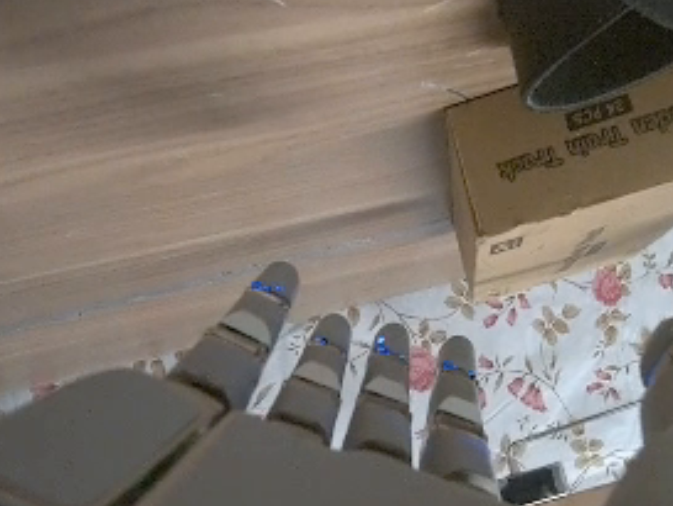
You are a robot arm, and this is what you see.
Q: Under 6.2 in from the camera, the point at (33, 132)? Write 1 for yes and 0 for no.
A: 0
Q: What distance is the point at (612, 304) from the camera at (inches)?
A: 27.9 in from the camera.
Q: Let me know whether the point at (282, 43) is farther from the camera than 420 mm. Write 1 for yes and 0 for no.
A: 0
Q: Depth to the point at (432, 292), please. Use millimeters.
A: Somewhere near 718 mm.
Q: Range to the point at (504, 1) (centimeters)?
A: Somewhere near 20.4 cm.
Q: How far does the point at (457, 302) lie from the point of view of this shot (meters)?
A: Maybe 0.713 m.
